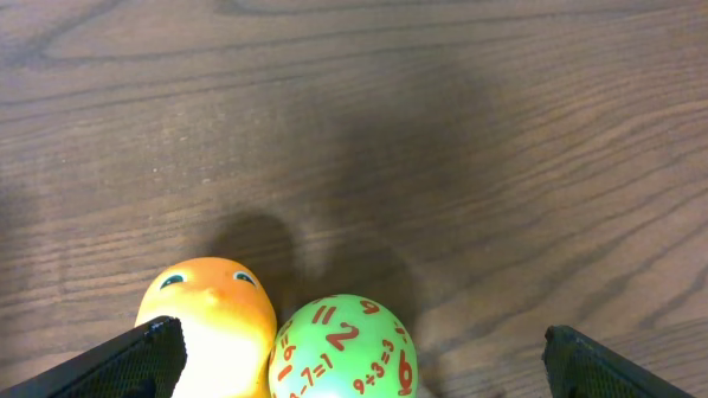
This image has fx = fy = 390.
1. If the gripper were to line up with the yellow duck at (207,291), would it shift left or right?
left
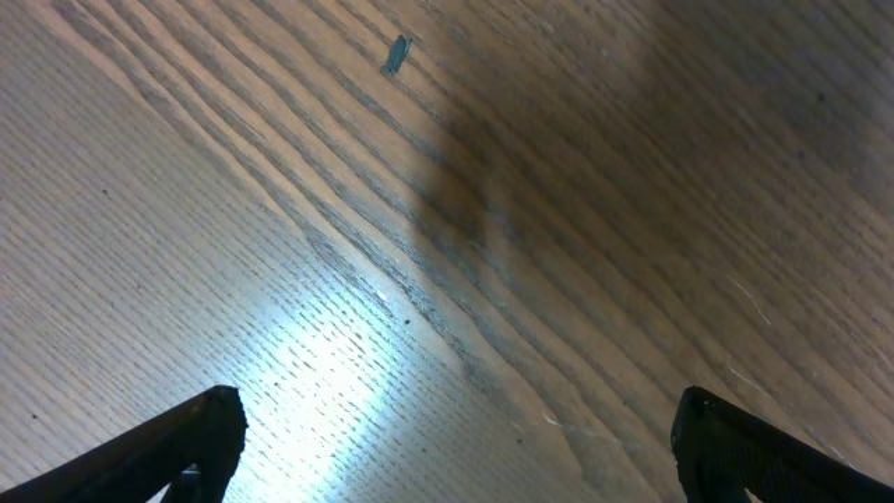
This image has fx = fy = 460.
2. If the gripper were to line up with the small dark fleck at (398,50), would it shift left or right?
left
